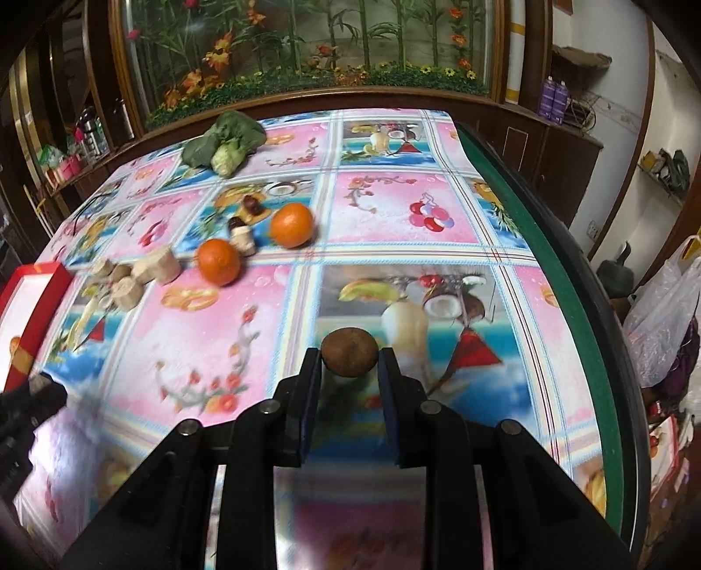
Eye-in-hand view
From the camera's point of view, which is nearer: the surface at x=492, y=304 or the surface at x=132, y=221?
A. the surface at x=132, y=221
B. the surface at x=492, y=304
B
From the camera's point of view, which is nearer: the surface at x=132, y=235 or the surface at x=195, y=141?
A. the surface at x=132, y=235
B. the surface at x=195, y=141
A
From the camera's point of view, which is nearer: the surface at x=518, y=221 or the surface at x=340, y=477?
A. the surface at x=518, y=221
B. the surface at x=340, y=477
B
